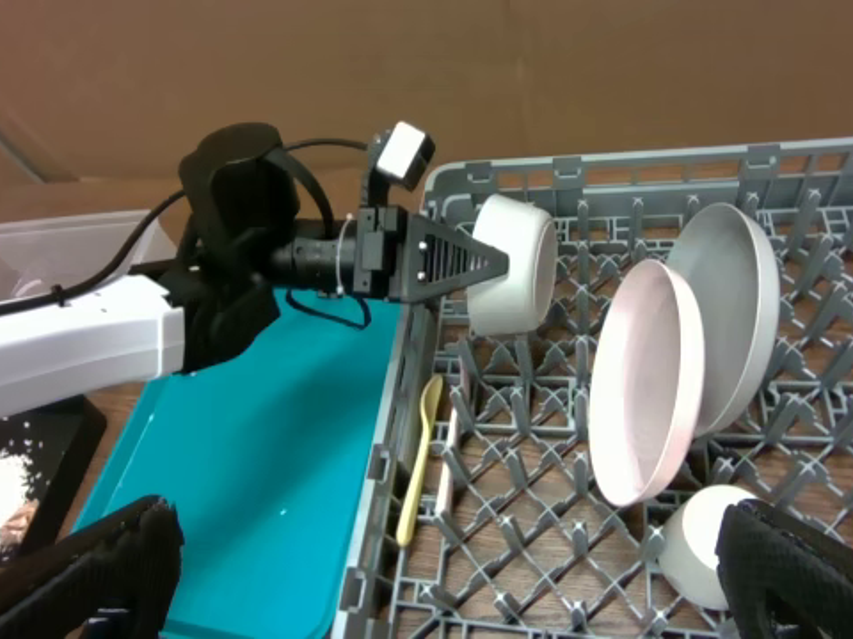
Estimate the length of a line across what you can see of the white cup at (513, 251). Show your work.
Actual size ≈ 10.5 cm
Edges: (507, 333), (518, 202)
Size in pixels = sqrt((518 - 507)^2 + (333 - 202)^2) = 131 px
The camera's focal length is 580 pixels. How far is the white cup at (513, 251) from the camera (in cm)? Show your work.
Distance from the camera = focal length * actual size / size in pixels = 580 * 10.5 / 131 = 46.5 cm
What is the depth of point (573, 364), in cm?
57.5
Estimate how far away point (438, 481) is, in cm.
52.9
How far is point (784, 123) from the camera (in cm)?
65.0
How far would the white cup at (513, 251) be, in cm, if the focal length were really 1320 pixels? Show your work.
Distance from the camera = focal length * actual size / size in pixels = 1320 * 10.5 / 131 = 105.8 cm
